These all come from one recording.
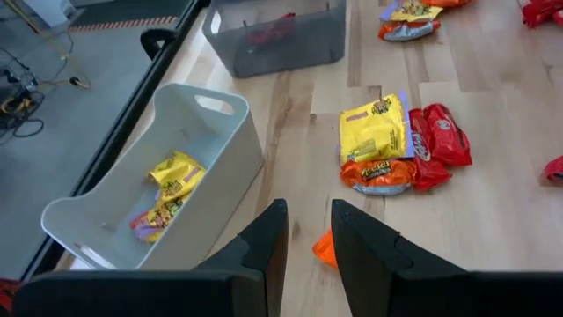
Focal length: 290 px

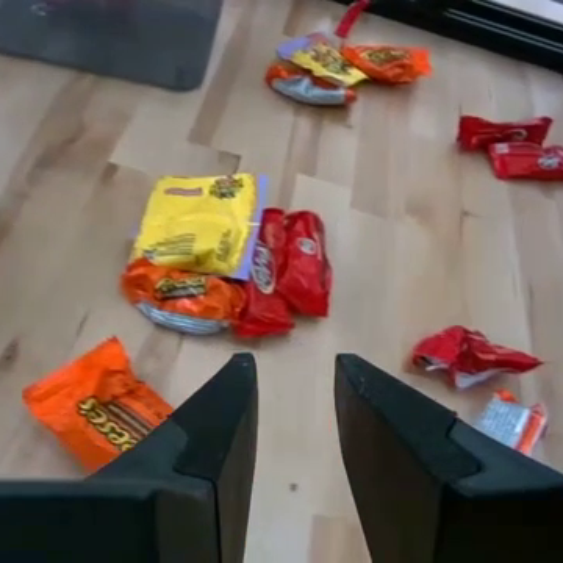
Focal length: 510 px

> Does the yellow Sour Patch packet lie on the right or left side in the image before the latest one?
Right
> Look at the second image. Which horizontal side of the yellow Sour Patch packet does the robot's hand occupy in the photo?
Right
